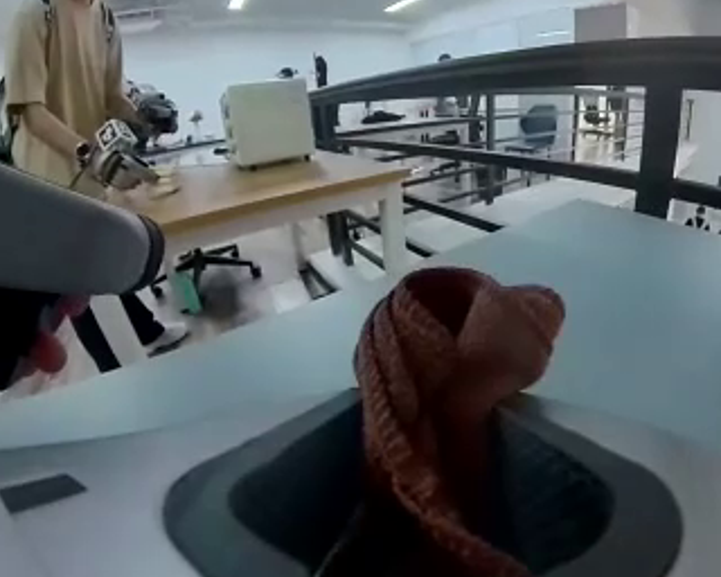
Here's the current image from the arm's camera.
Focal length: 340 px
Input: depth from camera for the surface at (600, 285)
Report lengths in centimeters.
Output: It's roughly 25.4 centimeters from the lens.
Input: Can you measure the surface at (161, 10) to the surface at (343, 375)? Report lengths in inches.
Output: Roughly 248.1 inches.
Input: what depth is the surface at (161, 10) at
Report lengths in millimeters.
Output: The camera is 3850 millimeters from the surface at (161, 10).
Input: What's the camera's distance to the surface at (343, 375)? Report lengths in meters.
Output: The surface at (343, 375) sits about 0.222 meters away.
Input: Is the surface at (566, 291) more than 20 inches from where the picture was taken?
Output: no
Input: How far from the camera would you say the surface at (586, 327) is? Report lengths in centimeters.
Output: Roughly 21.5 centimeters from the viewpoint.
